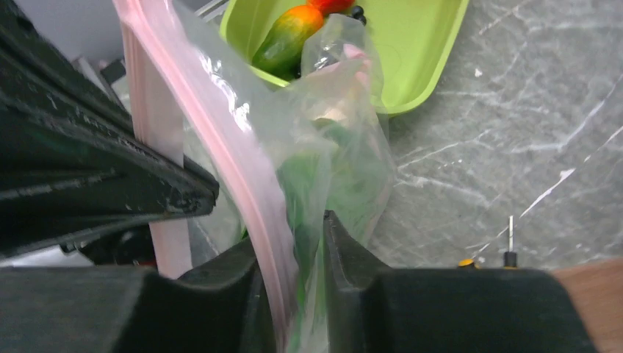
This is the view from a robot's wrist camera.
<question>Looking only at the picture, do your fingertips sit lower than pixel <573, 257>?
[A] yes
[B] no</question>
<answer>[B]</answer>
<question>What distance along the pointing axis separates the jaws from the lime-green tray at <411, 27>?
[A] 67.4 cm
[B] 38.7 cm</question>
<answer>[B]</answer>
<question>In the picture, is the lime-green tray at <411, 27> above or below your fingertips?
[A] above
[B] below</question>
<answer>[A]</answer>
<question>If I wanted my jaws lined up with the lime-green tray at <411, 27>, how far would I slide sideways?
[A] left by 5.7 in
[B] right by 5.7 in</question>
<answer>[B]</answer>
